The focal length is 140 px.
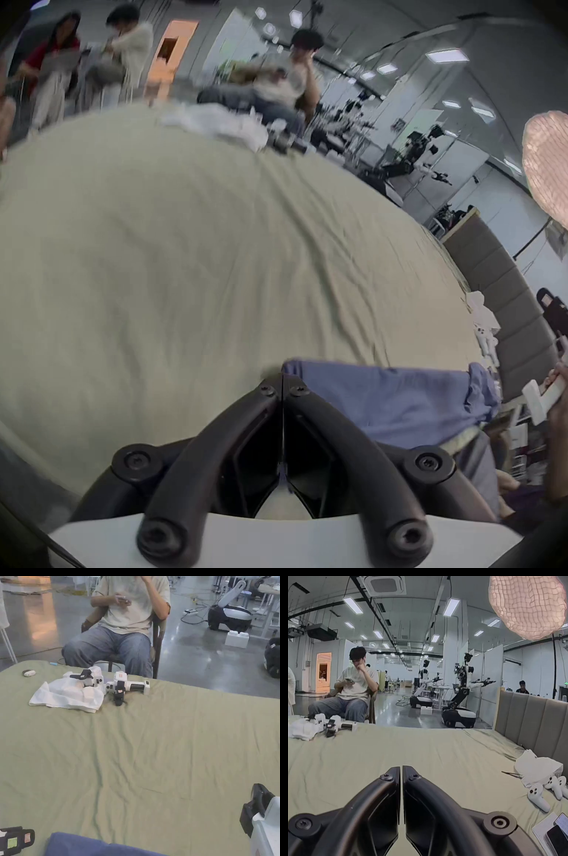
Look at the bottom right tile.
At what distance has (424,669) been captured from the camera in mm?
4016

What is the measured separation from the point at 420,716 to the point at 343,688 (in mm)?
2136

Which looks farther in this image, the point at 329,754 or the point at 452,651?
the point at 452,651

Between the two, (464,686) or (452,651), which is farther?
(452,651)

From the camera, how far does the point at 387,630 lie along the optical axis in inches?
259.15

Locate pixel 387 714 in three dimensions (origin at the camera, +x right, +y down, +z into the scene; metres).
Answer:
(-0.982, -0.023, 3.283)

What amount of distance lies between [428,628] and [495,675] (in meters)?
5.46

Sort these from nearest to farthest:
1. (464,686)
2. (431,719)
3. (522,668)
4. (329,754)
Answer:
1. (329,754)
2. (464,686)
3. (431,719)
4. (522,668)

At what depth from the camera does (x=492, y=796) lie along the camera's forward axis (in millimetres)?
410

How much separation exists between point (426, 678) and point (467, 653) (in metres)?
1.71

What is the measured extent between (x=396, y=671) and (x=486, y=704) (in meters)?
5.38

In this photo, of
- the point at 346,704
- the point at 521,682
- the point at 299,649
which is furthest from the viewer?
the point at 299,649

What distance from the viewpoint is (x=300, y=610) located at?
3.09 m

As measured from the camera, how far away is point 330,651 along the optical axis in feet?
17.78

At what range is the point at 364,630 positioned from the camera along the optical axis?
6271 mm

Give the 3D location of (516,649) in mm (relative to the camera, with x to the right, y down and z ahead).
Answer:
(5391, -3702, 6462)

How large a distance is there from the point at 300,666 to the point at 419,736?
7.89m

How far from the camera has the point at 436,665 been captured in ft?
22.96

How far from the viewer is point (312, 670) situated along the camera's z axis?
530.3 centimetres

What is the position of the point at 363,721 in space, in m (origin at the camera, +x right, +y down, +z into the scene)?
(-0.558, 0.048, 1.106)

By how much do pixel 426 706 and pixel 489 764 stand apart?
349.0cm

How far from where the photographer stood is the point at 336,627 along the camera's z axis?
17.102ft

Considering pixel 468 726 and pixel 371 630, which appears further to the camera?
pixel 371 630
